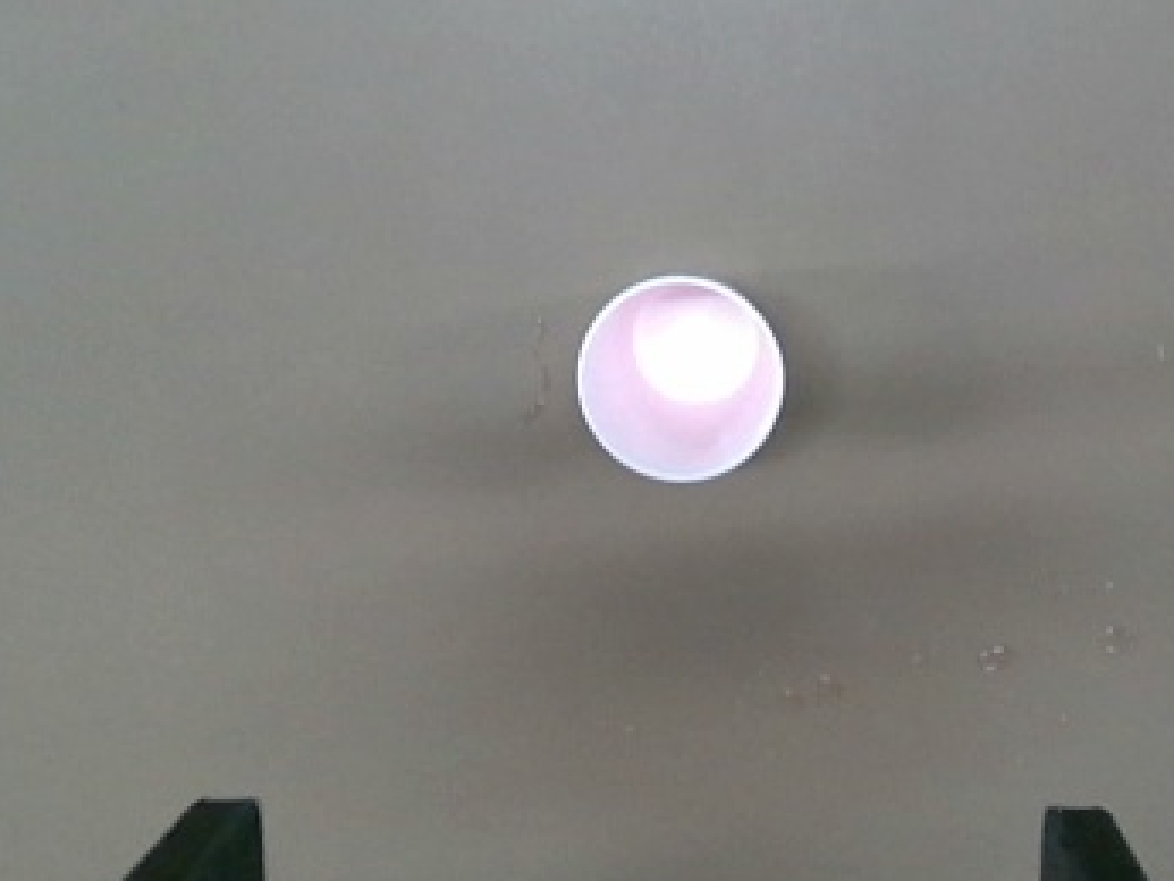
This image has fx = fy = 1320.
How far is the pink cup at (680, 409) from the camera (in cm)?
56.3
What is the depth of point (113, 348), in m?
0.569
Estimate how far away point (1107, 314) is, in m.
0.557
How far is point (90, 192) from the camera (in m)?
0.557
